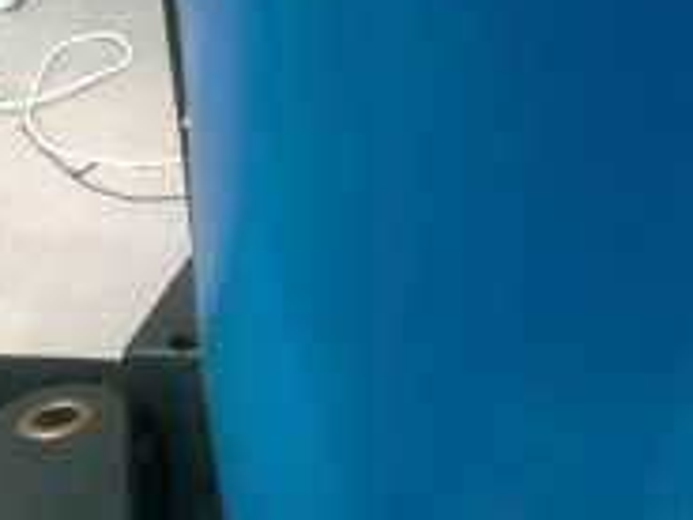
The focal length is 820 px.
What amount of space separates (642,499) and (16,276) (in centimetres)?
147.4

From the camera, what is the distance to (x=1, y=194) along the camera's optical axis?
160.3 centimetres

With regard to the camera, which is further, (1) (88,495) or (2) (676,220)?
(1) (88,495)

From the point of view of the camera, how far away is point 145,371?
83 mm

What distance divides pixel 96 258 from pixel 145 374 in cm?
140.2

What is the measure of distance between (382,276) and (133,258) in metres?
1.411

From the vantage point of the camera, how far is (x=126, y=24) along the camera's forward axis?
6.938 ft

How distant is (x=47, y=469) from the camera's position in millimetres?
72

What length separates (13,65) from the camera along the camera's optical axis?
2.006m

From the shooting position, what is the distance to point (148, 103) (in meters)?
1.794

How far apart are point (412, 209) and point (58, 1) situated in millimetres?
2472

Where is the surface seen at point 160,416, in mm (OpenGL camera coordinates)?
(-18, -15, -83)

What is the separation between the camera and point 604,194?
0.139 feet

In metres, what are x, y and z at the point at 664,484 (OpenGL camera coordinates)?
(0.020, -0.014, -0.051)

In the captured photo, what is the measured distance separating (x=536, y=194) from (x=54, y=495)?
0.156ft

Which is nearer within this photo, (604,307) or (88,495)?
(604,307)

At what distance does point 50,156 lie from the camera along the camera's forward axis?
1678mm

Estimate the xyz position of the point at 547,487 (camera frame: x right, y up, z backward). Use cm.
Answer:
(1.3, -1.5, -5.2)

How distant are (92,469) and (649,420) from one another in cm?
4.6

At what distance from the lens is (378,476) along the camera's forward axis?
56 mm

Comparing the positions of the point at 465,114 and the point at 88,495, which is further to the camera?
the point at 88,495
